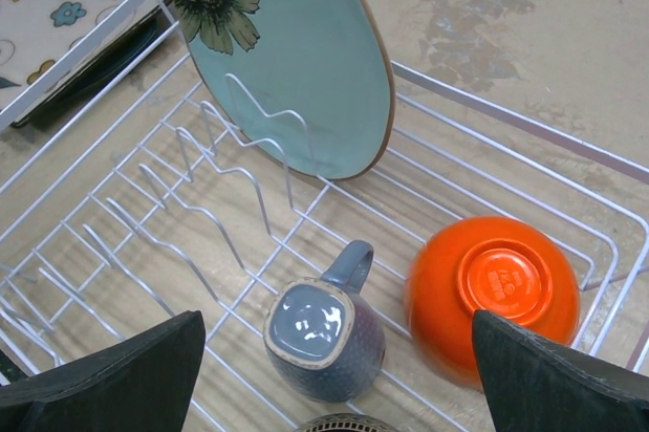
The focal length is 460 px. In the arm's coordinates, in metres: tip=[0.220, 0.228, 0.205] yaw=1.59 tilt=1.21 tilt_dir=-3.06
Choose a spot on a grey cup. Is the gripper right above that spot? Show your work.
Grey cup: pixel (323, 330)
Where the gripper would land: (366, 364)
Offset right in the picture ≈ -0.018 m
Offset up in the picture ≈ 0.012 m
Picture right, in the arm's axes = (cos(yaw), sin(yaw)) = (cos(1.59), sin(1.59)) = (-0.019, 1.000)
Picture up, in the arm's axes = (-sin(yaw), cos(yaw)) = (-1.000, -0.019)
Move = offset right · picture right + offset up · picture up = -0.018 · (-0.019, 1.000) + 0.012 · (-1.000, -0.019) = (-0.012, -0.018) m
New position = tip + move = (0.220, 0.228) + (-0.012, -0.018) = (0.208, 0.210) m
Distance to move = √((-0.012)² + (-0.018)²) = 0.022 m
Lined up (within 0.02 m)? 0.022 ≥ 0.02, so no
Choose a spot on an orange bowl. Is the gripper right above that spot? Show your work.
Orange bowl: pixel (490, 266)
Where the gripper would land: (366, 364)
Offset right in the picture ≈ 0.072 m
Offset up in the picture ≈ 0.051 m
Picture right, in the arm's axes = (cos(yaw), sin(yaw)) = (cos(1.59), sin(1.59)) = (-0.019, 1.000)
Picture up, in the arm's axes = (-sin(yaw), cos(yaw)) = (-1.000, -0.019)
Move = offset right · picture right + offset up · picture up = 0.072 · (-0.019, 1.000) + 0.051 · (-1.000, -0.019) = (-0.052, 0.071) m
New position = tip + move = (0.220, 0.228) + (-0.052, 0.071) = (0.168, 0.299) m
Distance to move = √((-0.052)² + 0.071²) = 0.088 m
Lined up (within 0.02 m)? 0.088 ≥ 0.02, so no
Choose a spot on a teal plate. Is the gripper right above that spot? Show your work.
Teal plate: pixel (277, 23)
Where the gripper would land: (366, 364)
Offset right in the picture ≈ -0.049 m
Offset up in the picture ≈ 0.213 m
Picture right, in the arm's axes = (cos(yaw), sin(yaw)) = (cos(1.59), sin(1.59)) = (-0.019, 1.000)
Picture up, in the arm's axes = (-sin(yaw), cos(yaw)) = (-1.000, -0.019)
Move = offset right · picture right + offset up · picture up = -0.049 · (-0.019, 1.000) + 0.213 · (-1.000, -0.019) = (-0.212, -0.053) m
New position = tip + move = (0.220, 0.228) + (-0.212, -0.053) = (0.008, 0.175) m
Distance to move = √((-0.212)² + (-0.053)²) = 0.219 m
Lined up (within 0.02 m)? 0.219 ≥ 0.02, so no
